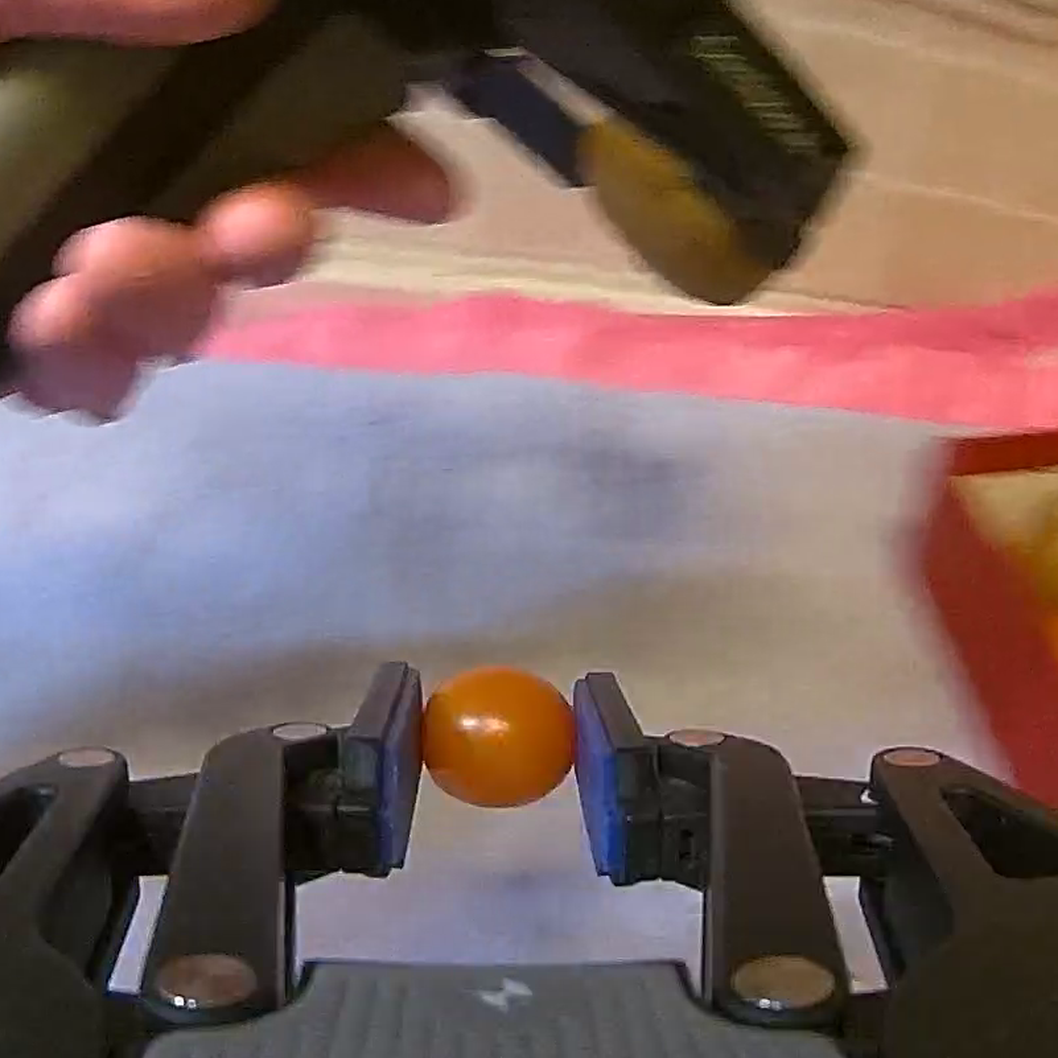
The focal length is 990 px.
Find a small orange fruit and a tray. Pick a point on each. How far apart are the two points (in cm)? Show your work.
Small orange fruit: at (499, 739), depth ≈ 11.8 cm
Tray: at (999, 591), depth ≈ 30.5 cm
Gap in the image plane ≈ 17.0 cm
Depth gap = 30.5 - 11.8 = 18.7 cm
Distance = sqrt(gap in the image plane^2 + depth gap^2) = sqrt(17.0^2 + 18.7^2) = 25.3 cm
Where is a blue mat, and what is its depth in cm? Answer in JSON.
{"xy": [365, 498], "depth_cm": 38.5}
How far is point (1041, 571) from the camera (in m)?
0.337
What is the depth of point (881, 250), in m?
0.500
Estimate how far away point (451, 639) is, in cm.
33.1
